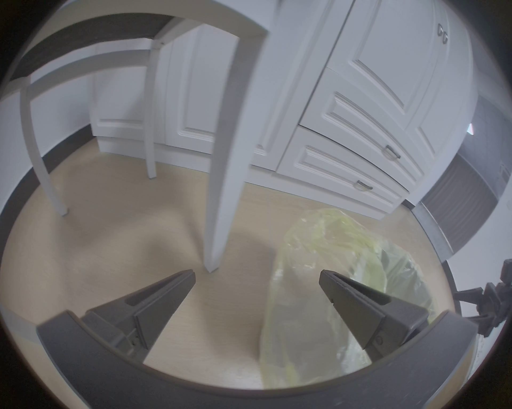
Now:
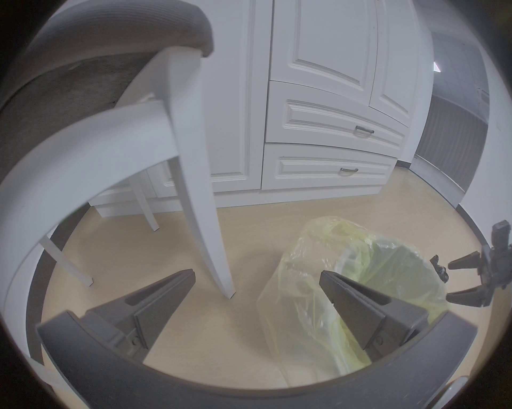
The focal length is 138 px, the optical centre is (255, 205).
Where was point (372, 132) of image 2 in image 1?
[398, 157]
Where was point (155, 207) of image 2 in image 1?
[158, 155]
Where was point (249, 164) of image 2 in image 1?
[274, 140]
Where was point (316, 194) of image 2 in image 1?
[325, 198]
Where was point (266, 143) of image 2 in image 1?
[299, 125]
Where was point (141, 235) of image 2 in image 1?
[135, 179]
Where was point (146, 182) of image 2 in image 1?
[159, 125]
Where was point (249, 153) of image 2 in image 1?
[279, 129]
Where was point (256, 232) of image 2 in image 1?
[257, 213]
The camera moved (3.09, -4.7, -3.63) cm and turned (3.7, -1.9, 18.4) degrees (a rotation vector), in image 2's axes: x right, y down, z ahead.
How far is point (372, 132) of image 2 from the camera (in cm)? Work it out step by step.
In image 1: (398, 157)
Lens distortion: too large to triangulate
Depth by eye ≈ 41.6 cm
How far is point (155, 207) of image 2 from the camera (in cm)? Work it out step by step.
In image 1: (158, 155)
Lens distortion: too large to triangulate
Depth by eye ≈ 50.2 cm
